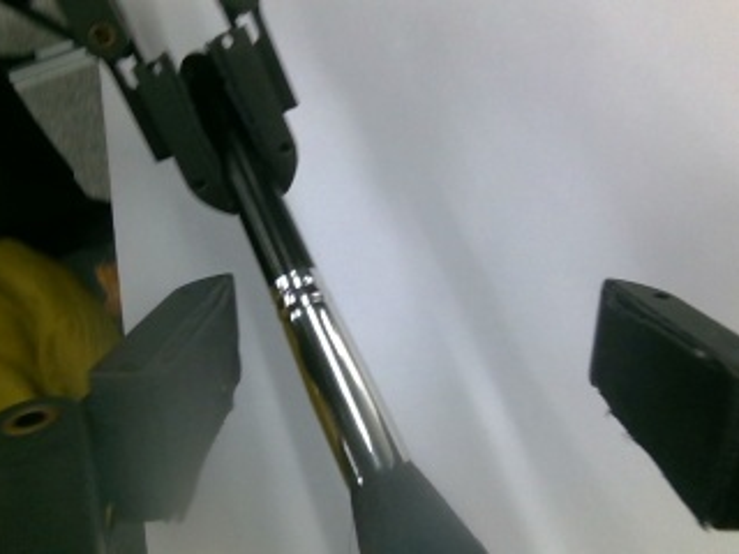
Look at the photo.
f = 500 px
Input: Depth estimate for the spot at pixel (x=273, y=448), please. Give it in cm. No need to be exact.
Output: Approx. 19 cm.
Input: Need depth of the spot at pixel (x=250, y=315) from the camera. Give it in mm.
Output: Approx. 206 mm.
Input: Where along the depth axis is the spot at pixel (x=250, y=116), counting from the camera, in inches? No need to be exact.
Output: Approx. 5 in.
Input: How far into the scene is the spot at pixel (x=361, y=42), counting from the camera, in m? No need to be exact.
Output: Approx. 0.25 m.
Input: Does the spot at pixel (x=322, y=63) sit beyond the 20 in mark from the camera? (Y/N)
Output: N.
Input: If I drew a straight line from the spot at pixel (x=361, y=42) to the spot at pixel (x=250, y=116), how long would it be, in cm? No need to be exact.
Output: Approx. 15 cm.
